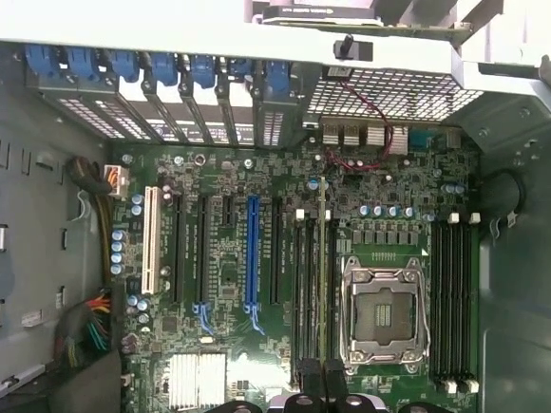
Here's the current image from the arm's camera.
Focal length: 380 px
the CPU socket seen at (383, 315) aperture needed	3.0 in
